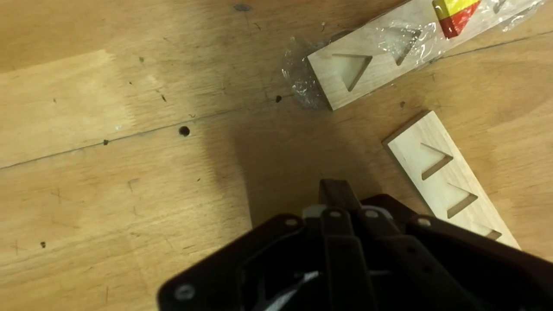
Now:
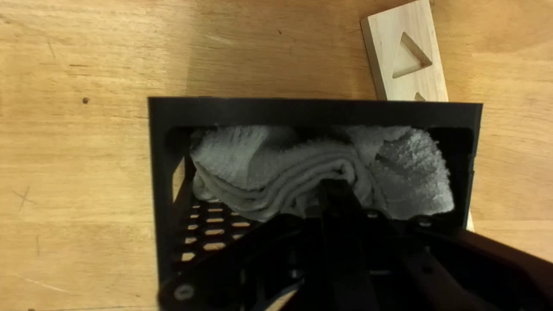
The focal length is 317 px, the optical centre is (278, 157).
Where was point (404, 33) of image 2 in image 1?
[421, 143]
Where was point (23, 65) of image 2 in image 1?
[154, 259]
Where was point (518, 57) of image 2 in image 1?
[532, 116]
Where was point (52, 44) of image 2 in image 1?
[168, 240]
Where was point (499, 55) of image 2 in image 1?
[513, 121]
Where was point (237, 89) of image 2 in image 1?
hidden
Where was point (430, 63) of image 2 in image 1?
[451, 157]
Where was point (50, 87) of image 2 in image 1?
[174, 267]
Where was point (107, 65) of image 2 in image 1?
[207, 240]
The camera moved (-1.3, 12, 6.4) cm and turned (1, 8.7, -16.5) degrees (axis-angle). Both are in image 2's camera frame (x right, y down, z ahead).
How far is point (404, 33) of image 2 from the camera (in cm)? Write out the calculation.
Same point in image 1: (421, 143)
Lens distortion: small
Corrected for the turn = (421, 143) rotated by (-1, -8.7, 16.5) degrees = (364, 181)
Disparity in y = 181 - 33 = 148 px
Pixels from centre = 181 - 157 = 24 px
Depth = (focal length × move down - pixels from centre × move ahead) / disparity = (317 × 12 - 24 × 6.4) / 148 = (3804 - 153.6) / 148 = 3650.4 / 148 = 24.7 cm
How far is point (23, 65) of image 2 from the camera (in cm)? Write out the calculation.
Same point in image 1: (154, 259)
Lens distortion: small
Corrected for the turn = (154, 259) rotated by (-1, -8.7, 16.5) degrees = (66, 224)
Disparity in y = 224 - 65 = 159 px
Pixels from centre = 224 - 157 = 67 px
Depth = (focal length × move down - pixels from centre × move ahead) / disparity = (317 × 12 - 67 × 6.4) / 159 = (3804 - 428.8) / 159 = 3375.2 / 159 = 21.2 cm
